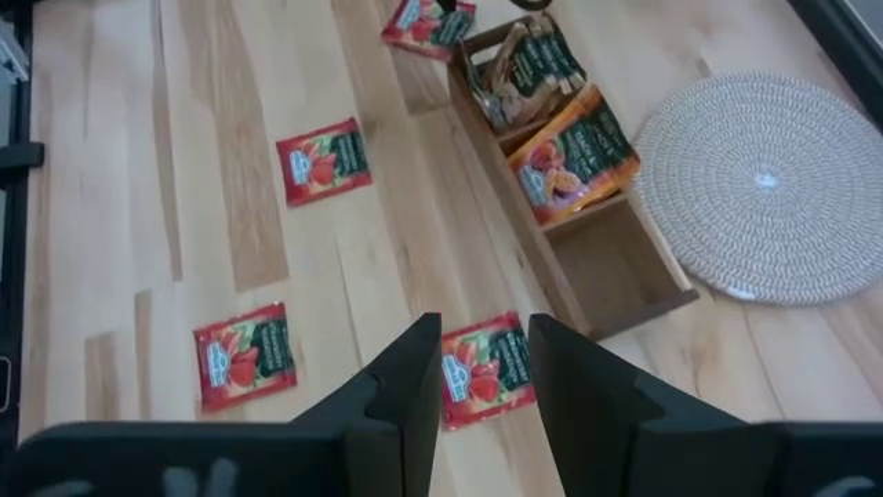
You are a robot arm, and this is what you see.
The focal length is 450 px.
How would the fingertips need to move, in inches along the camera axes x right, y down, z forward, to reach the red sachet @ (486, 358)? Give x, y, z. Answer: [0.9, 2.3, 8.5]
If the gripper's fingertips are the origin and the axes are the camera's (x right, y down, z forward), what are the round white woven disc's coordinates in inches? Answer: [9.2, -2.9, 9.2]
